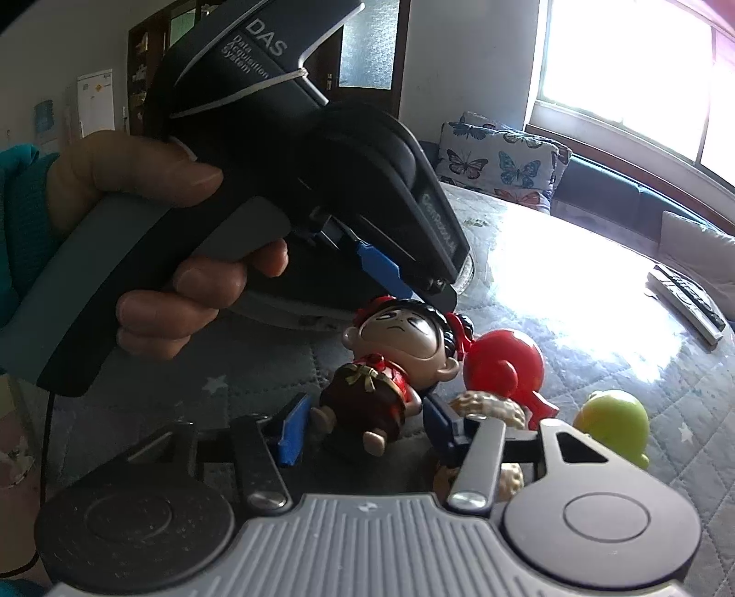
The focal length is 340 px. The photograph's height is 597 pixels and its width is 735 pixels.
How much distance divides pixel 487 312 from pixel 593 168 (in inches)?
66.29

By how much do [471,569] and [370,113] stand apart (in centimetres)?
11.2

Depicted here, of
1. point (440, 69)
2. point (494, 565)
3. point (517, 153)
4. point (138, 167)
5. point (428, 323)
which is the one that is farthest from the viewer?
point (440, 69)

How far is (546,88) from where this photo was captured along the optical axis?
1.821 metres

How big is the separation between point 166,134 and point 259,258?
65 mm

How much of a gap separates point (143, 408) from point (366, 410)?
15.1 cm

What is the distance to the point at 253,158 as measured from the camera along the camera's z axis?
0.103 m

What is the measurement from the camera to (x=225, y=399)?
19.3 cm

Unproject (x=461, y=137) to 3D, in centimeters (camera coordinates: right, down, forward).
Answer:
(46.8, -88.3, 145.6)

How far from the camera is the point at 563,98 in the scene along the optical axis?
5.894 feet

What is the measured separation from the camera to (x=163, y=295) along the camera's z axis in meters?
0.107

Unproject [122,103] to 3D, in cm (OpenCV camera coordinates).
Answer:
(-297.5, -262.9, 273.9)

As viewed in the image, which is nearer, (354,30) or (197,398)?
(197,398)

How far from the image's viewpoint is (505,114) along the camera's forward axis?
155.1 centimetres

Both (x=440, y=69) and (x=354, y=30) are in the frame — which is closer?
(x=440, y=69)

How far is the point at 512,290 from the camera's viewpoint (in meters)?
0.314

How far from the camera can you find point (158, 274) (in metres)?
0.106

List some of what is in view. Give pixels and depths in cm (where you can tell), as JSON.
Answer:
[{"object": "doll", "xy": [391, 363]}, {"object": "red toy", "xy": [503, 363], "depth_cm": 17.0}, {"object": "green toy", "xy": [613, 425], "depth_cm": 14.2}]
